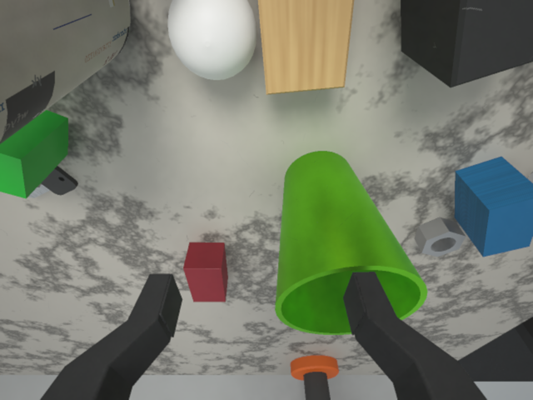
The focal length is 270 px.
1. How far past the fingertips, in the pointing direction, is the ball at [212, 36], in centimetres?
6.2
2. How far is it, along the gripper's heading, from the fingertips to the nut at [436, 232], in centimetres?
9.2
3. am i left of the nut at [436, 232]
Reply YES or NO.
YES.
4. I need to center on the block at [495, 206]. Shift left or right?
right
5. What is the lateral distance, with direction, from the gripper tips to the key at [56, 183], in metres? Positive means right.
-0.154
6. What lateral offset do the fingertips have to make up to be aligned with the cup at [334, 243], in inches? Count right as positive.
1.3
